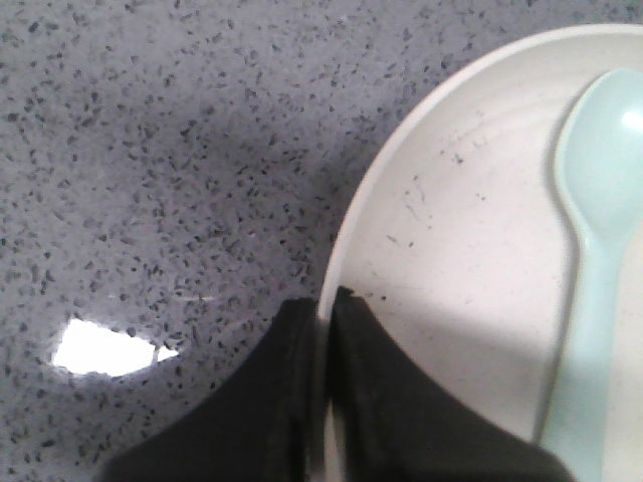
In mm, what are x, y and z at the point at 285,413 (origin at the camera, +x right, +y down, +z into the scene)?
(-5, 27, 69)

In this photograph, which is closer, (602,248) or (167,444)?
(167,444)

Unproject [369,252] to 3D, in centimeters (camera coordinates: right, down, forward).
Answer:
(1.3, 0.9, 13.7)

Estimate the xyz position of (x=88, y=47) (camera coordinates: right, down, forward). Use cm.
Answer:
(-6.9, -5.1, 14.8)

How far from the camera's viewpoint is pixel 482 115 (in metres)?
0.145

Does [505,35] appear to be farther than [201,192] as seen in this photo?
Yes

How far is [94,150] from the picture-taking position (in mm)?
144

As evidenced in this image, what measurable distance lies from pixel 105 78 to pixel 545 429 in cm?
16.8

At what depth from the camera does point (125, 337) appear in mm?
138

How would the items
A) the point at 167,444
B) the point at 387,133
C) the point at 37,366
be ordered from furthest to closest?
the point at 387,133 → the point at 37,366 → the point at 167,444

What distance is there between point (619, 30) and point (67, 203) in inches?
6.43

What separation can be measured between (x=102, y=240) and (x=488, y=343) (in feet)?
0.381

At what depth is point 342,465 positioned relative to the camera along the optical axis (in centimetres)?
9.9

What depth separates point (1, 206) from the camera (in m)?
0.138

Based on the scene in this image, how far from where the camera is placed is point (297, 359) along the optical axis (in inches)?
3.49

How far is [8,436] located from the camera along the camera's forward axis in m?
0.131

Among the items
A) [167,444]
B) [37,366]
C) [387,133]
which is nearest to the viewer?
[167,444]

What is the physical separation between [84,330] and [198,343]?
1.21 inches

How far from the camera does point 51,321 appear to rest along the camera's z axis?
0.136m

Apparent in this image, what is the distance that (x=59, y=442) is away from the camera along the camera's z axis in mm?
132

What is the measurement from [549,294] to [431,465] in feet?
0.362

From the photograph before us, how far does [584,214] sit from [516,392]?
5.7 centimetres

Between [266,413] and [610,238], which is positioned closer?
[266,413]
